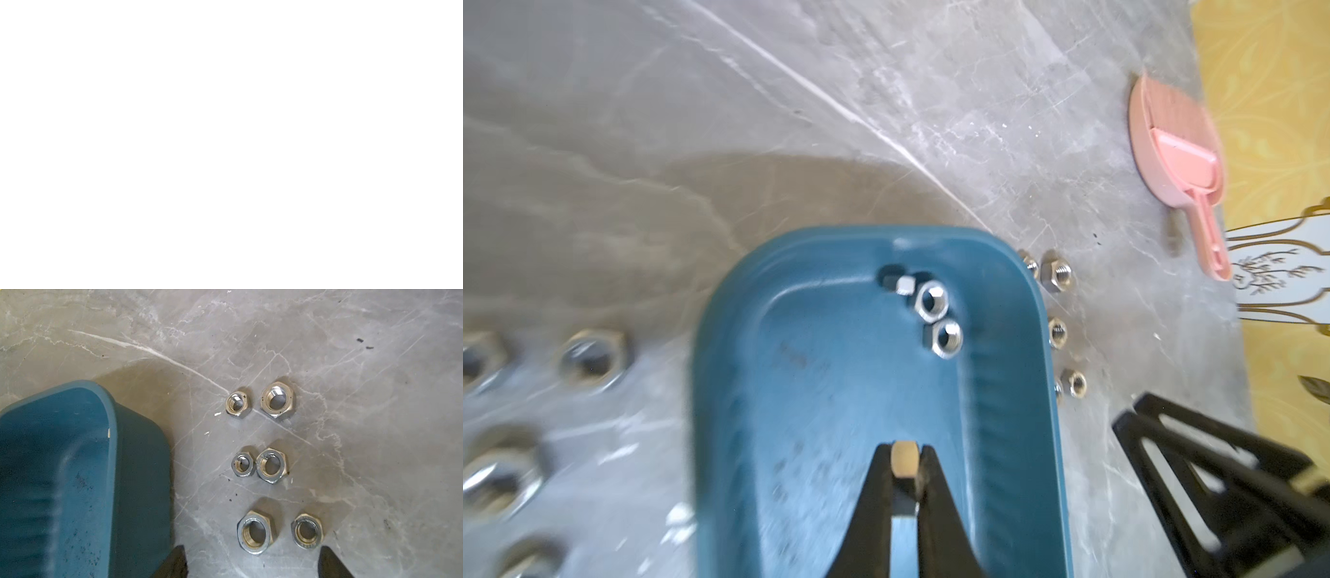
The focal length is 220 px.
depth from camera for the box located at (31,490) 8.8 inches
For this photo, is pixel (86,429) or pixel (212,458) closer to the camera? pixel (212,458)
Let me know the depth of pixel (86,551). 8.4 inches
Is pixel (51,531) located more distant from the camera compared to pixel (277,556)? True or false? true
